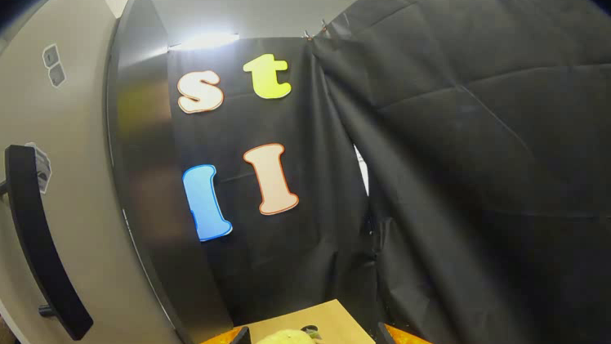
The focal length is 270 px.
Input: For this image, determine the depth of the spot at (x=107, y=113). Use centimetres.
Output: It's 27.1 centimeters away.
Input: Tell me the distance from the viewpoint to the spot at (x=240, y=46). Use centimetres.
Output: Maybe 110.8 centimeters.
Input: Which is the far one, the spot at (x=385, y=47) or the spot at (x=167, y=165)?
Output: The spot at (x=385, y=47) is the farther one.
Input: How far is the spot at (x=318, y=156) from where the picture was taken? Use centimetres.
Output: The spot at (x=318, y=156) sits about 109.8 centimeters away.
